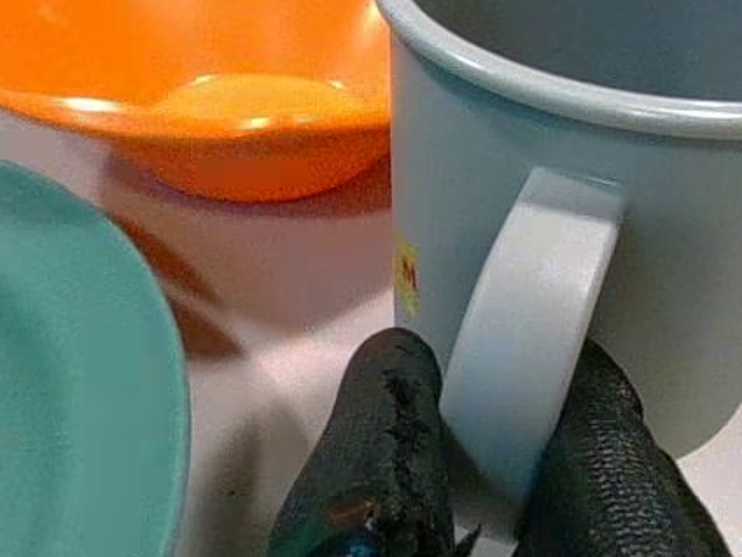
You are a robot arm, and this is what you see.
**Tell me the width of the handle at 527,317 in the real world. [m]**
Roughly 0.012m.

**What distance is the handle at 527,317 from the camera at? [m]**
0.067m from the camera.

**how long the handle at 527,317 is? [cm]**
I'd put the handle at 527,317 at 3.4cm.

